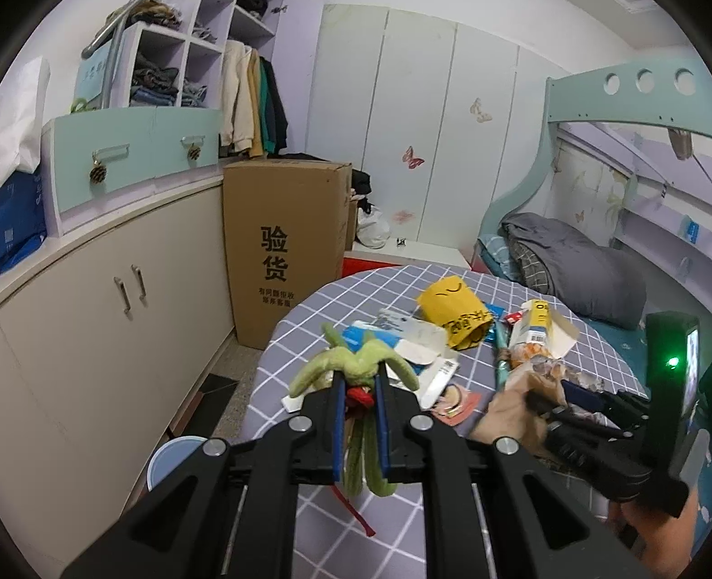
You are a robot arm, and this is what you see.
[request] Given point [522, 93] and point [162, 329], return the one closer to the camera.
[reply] point [162, 329]
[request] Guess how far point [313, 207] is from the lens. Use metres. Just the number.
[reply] 0.926
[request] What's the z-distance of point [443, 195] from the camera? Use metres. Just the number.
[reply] 1.534
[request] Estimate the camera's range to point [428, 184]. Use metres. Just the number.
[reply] 1.512
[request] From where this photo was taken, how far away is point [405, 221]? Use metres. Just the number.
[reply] 1.637
